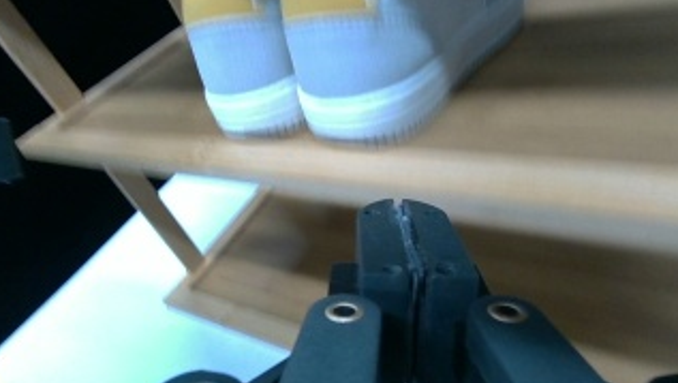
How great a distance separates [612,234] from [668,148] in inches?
1.47

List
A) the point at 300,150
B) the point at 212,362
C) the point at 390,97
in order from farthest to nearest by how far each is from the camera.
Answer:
the point at 212,362 > the point at 300,150 > the point at 390,97

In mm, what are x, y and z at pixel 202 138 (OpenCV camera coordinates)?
(-71, -28, 246)

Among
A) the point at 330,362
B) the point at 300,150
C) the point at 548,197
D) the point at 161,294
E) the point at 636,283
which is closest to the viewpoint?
the point at 330,362

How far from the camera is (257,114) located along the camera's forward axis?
0.214 m

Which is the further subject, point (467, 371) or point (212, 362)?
point (212, 362)

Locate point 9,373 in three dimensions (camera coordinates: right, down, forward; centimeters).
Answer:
(-30.8, 17.1, 43.8)

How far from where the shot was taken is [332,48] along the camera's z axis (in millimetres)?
171

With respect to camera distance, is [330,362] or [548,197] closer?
[330,362]

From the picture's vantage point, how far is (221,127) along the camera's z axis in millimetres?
236

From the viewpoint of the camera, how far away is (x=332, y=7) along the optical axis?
0.165m

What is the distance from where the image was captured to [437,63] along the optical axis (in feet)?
0.617

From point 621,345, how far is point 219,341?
296 millimetres

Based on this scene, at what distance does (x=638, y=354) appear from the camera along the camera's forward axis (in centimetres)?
26.7

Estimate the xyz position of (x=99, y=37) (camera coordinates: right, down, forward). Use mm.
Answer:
(-552, -355, 1104)

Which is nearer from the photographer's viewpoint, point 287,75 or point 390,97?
point 390,97

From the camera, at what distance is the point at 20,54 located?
31.4 cm

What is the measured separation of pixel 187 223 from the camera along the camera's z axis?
53.4cm

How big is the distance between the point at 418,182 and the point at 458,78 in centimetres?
7.0

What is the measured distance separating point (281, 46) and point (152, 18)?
1.150 meters

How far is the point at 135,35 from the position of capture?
1.169 metres

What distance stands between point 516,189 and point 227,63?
0.132m

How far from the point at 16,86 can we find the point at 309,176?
1.090m
